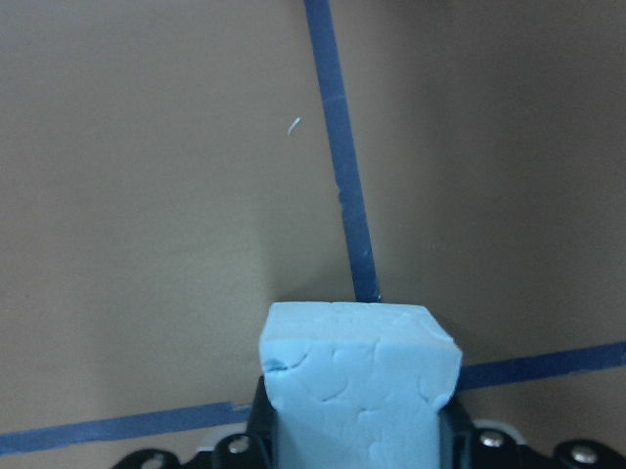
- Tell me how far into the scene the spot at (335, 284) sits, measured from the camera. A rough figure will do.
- approx. 19 centimetres
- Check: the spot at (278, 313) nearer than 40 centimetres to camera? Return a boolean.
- true
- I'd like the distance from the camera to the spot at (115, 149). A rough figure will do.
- approx. 19 centimetres
